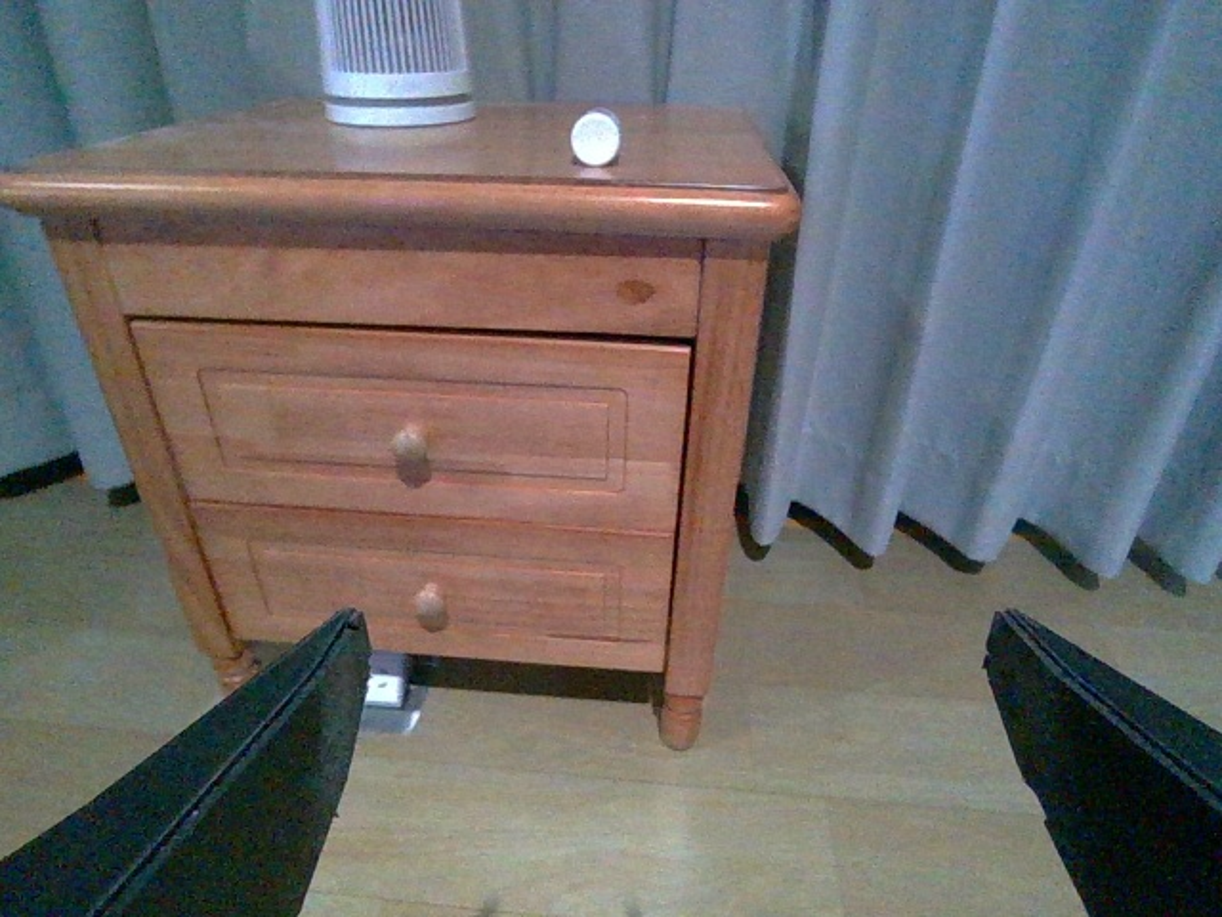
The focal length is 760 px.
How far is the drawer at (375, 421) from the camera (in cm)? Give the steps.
Physical size ≈ 37.8 cm
Endpoints: (160, 409), (680, 439)
Size in pixels = √((680 − 160)² + (439 − 409)²) = 521 px
Distance = focal length × physical size / size in pixels = 760 × 37.8 / 521 = 55.1 cm
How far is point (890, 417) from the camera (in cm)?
82.2
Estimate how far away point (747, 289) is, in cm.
45.8
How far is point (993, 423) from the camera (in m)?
0.833
